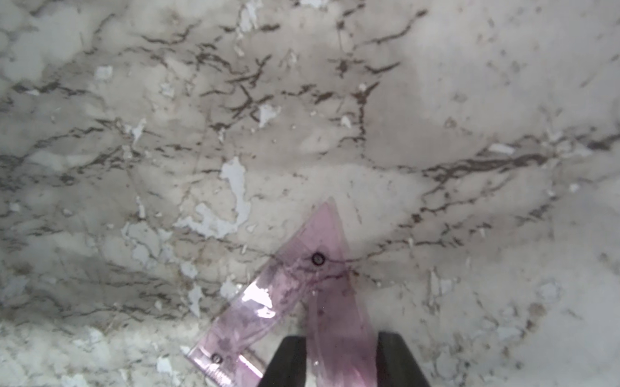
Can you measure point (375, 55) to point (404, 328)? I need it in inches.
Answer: 3.0
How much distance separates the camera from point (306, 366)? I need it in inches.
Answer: 4.1
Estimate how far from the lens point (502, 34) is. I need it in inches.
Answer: 2.8
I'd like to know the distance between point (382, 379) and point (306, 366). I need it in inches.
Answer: 1.1
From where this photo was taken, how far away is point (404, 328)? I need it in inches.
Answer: 3.8
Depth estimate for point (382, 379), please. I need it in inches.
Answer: 3.5
